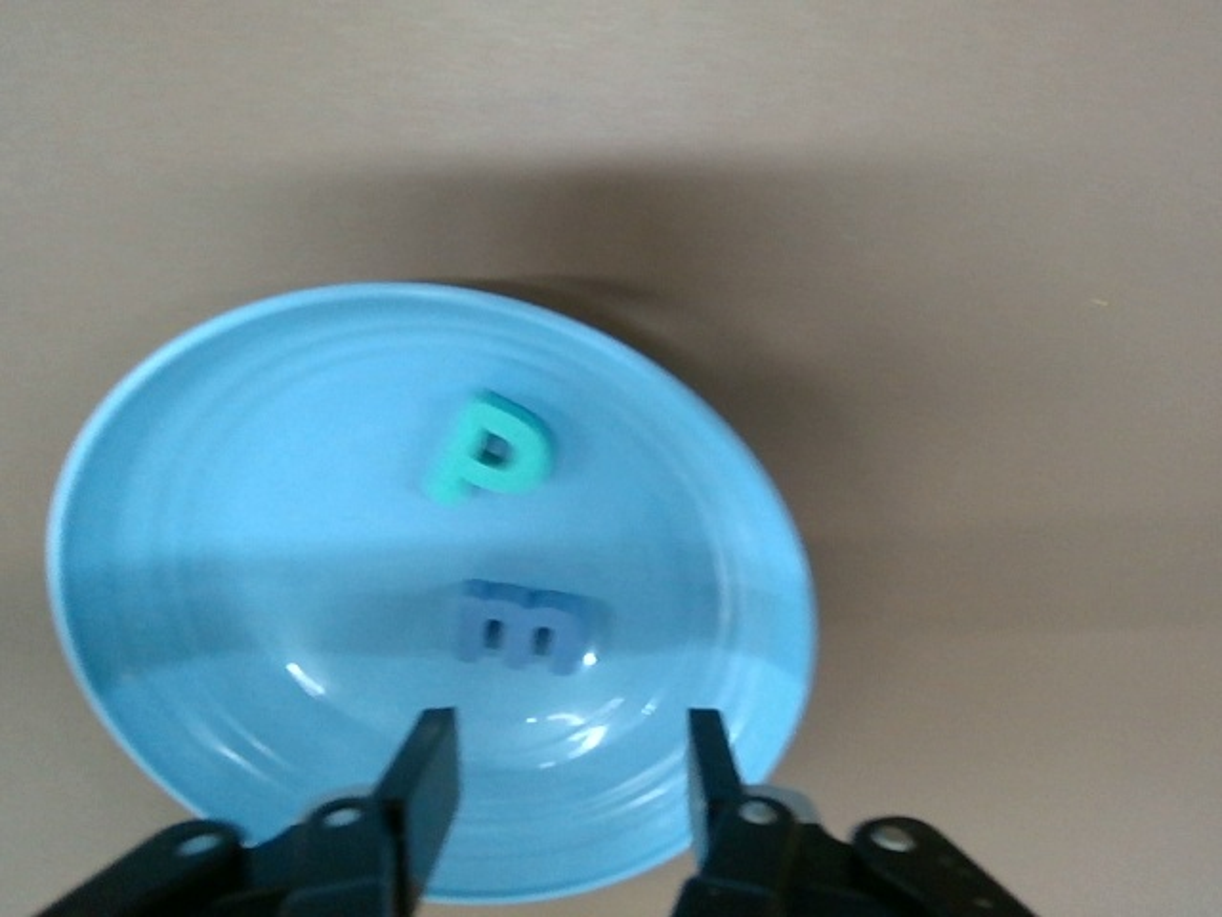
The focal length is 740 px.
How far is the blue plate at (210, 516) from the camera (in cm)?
18.3
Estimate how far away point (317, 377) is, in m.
0.177
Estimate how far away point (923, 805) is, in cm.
25.1
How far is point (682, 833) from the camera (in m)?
0.220
